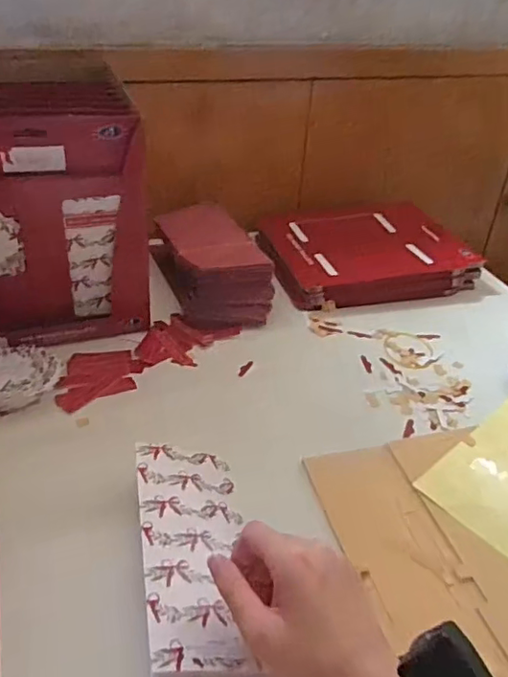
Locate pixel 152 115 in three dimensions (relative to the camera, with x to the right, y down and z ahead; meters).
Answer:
(-0.139, -0.307, 0.756)

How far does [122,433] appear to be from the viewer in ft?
1.699

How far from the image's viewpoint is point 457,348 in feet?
2.160

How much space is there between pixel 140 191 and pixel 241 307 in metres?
0.186

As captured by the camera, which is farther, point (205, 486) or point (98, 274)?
point (98, 274)

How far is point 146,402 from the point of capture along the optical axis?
0.551m

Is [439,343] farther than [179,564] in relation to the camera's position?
Yes

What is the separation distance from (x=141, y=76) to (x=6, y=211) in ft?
1.060

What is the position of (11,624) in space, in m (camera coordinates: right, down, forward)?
(-0.161, 0.189, 0.379)

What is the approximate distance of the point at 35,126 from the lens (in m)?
0.488

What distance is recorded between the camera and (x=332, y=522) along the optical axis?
1.515 feet

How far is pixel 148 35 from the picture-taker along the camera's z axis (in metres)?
0.698

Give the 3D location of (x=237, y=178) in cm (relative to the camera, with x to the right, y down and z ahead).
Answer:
(-2.5, -24.0, 83.7)

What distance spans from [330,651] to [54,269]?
0.426m

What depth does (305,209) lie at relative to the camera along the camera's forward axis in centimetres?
88.3

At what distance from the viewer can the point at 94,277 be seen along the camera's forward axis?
588mm

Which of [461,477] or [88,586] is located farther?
[461,477]

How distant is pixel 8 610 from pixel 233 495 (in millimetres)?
180

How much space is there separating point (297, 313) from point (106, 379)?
24.8 centimetres

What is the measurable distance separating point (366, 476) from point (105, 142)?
1.238 ft

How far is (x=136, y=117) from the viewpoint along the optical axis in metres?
0.498

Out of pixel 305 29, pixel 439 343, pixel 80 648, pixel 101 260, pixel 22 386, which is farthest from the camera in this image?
pixel 305 29

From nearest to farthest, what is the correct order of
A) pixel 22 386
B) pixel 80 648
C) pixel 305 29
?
pixel 80 648 → pixel 22 386 → pixel 305 29
